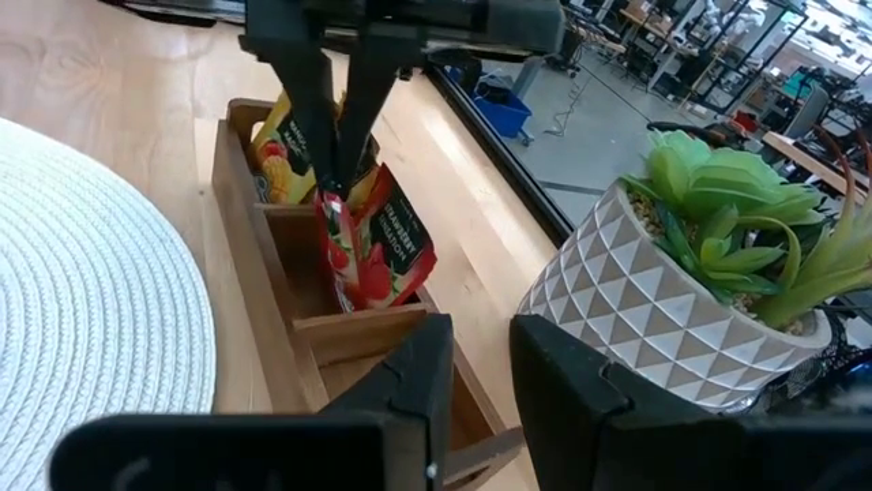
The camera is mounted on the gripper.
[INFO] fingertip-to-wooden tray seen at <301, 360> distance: 9 cm.
